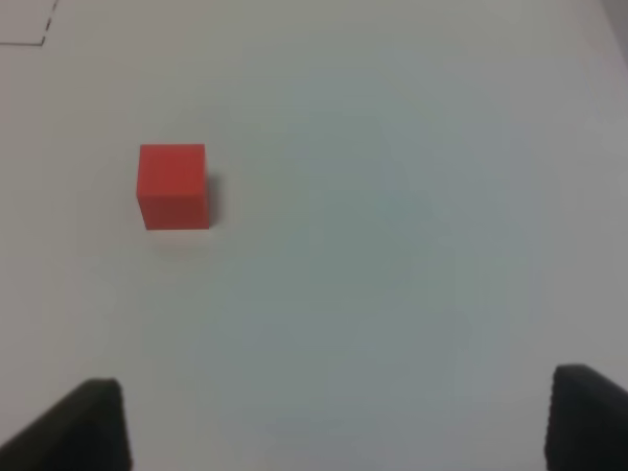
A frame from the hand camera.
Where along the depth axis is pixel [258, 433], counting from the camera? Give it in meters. around 0.344 meters
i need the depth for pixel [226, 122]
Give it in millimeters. around 472 millimeters
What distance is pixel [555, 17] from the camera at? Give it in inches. around 22.8 inches
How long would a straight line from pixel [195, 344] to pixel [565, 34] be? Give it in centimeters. around 42.1 centimeters
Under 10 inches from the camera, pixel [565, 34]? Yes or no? no
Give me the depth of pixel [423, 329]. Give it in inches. around 15.3 inches
